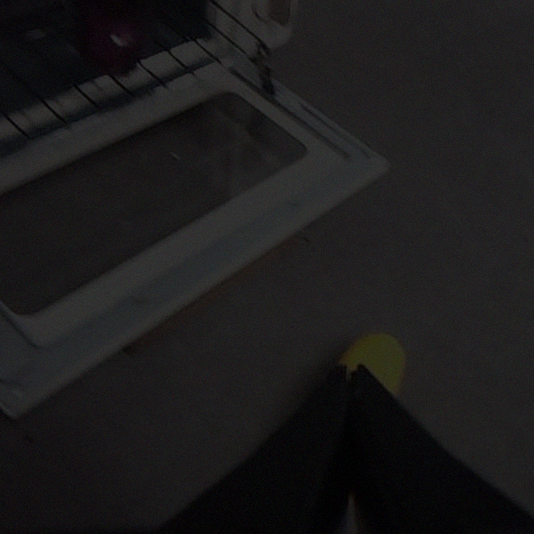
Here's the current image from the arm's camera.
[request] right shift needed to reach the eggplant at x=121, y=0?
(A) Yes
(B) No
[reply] B
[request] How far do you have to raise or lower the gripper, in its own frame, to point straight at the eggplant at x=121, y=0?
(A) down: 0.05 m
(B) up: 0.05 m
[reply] B
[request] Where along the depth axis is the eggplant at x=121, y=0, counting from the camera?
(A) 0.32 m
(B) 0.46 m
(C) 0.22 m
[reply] B
